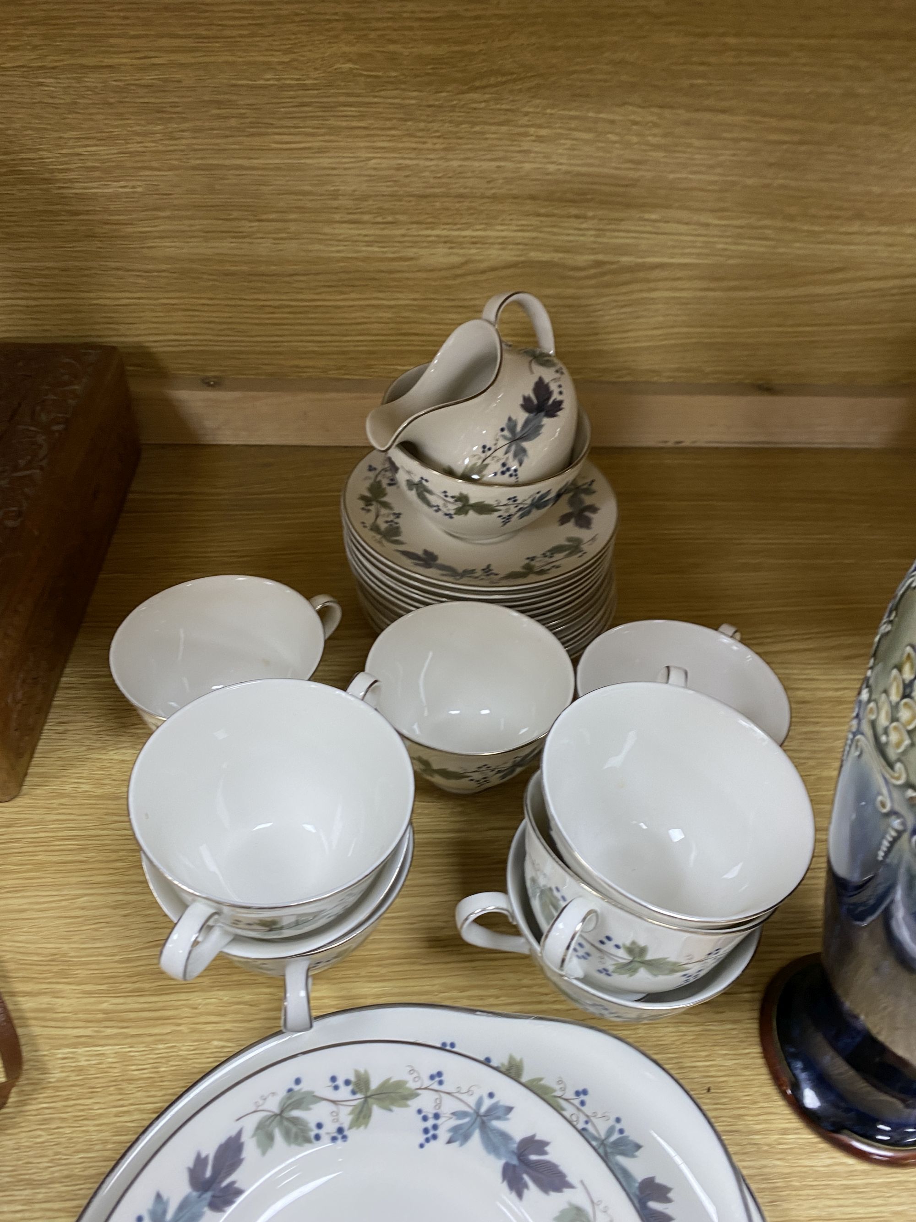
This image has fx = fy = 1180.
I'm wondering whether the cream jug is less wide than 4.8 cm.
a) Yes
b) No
b
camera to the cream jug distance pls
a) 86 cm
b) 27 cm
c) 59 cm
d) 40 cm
c
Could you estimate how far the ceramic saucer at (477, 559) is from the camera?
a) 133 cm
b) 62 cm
b
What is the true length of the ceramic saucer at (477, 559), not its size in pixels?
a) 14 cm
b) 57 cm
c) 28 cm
a
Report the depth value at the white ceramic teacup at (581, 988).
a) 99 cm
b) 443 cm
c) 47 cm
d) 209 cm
c
